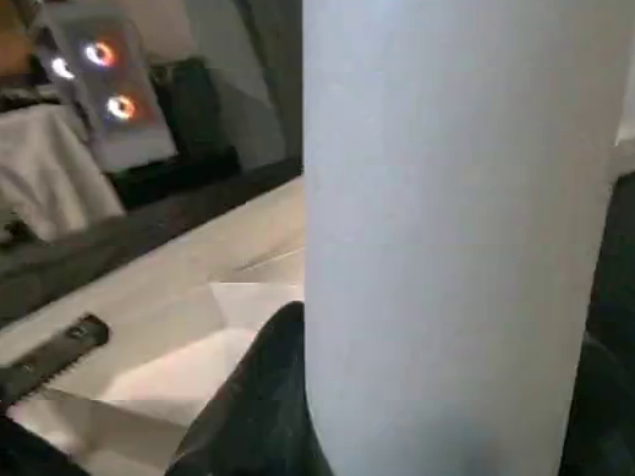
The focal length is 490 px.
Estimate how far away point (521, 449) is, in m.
0.07
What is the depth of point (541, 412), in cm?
6.4
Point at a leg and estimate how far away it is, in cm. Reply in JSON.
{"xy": [469, 271], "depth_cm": 5.4}
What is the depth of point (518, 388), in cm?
6.0
